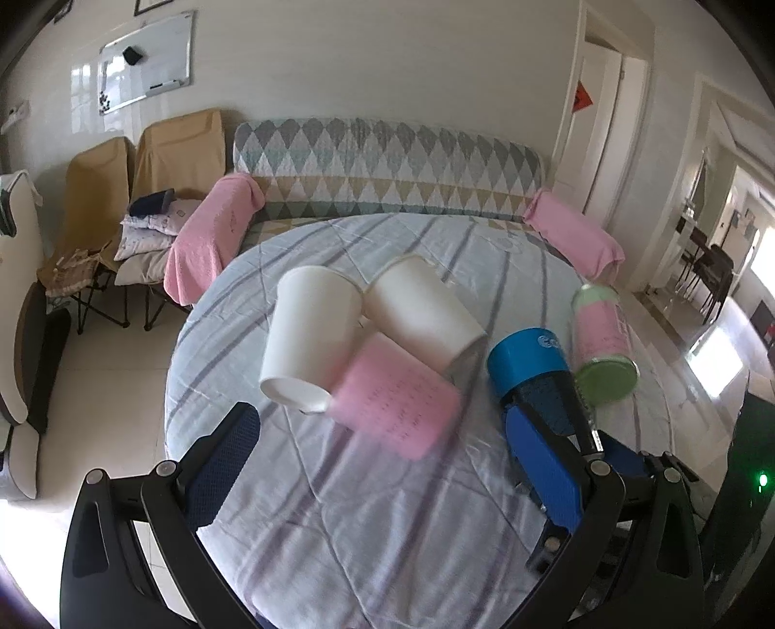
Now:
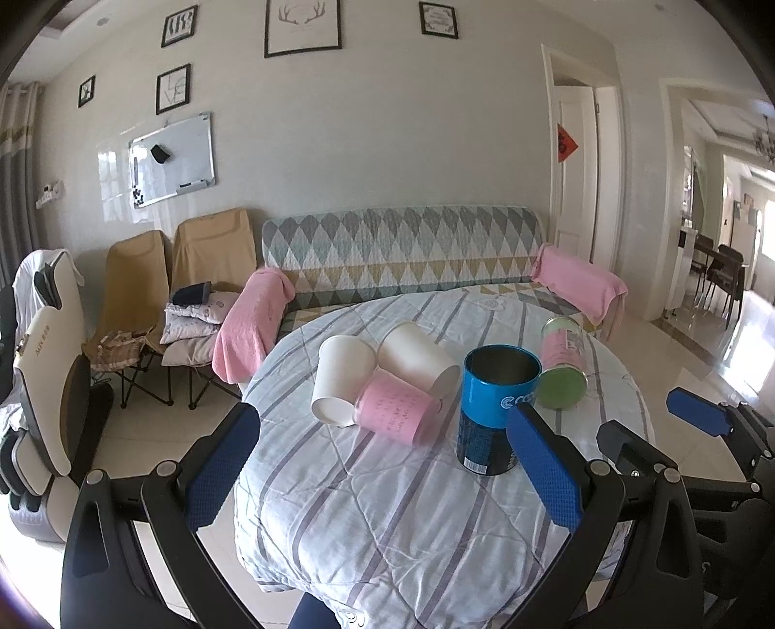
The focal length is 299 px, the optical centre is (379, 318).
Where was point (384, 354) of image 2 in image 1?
[376, 299]
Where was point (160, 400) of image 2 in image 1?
[116, 322]
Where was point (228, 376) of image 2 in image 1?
[181, 296]
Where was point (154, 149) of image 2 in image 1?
[126, 51]
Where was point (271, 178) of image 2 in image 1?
[253, 78]
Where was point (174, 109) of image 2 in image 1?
[154, 9]
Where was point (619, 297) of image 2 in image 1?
[614, 262]
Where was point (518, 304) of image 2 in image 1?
[534, 249]
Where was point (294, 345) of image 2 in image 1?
[246, 271]
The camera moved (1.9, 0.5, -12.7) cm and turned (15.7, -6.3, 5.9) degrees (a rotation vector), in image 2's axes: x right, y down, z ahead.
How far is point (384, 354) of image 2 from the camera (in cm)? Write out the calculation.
Same point in image 1: (376, 299)
Lens distortion: small
With the camera's turn undone = (376, 299) rotated by (-15.7, 6.3, -5.9) degrees = (412, 381)
Disparity in x = 412 - 384 = 28 px
Pixels from centre = 412 - 379 = 33 px
Depth = (focal length · move right - pixels from centre · move ahead) / disparity = (299 · 1.9 - 33 · (-12.7)) / 28 = (568.1 - (-419.1)) / 28 = 987.2 / 28 = 35.3 cm
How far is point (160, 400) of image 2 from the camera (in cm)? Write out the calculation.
Same point in image 1: (116, 322)
Lens distortion: too large to triangulate
Depth ≈ 125.2 cm
